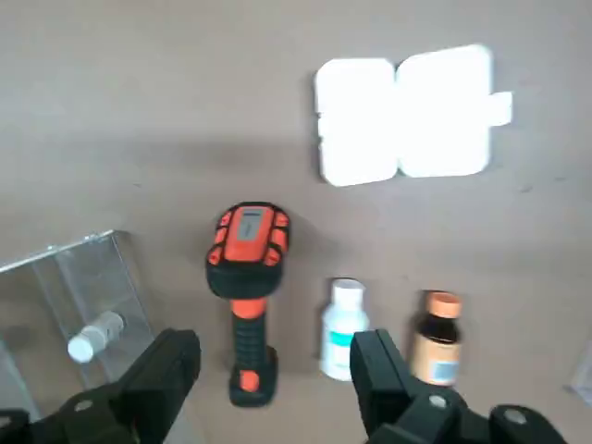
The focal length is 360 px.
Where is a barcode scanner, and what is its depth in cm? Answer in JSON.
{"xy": [245, 286], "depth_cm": 28.8}
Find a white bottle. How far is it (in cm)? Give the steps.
Position in the image: (344, 328)
Endpoints: (341, 380), (348, 279)
Apparent size = √((348 - 341)² + (380 - 279)²) = 101 px
Real size ≈ 10.4 cm
Depth = focal length · real size / apparent size = 360 · 10.4 / 101 = 37.1 cm
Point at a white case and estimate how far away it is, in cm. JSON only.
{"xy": [403, 117], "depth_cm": 32.4}
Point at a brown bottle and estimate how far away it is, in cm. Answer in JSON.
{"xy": [437, 339], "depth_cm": 35.6}
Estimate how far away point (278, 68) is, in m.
0.335
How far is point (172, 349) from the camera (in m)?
0.119
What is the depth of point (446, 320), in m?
0.356
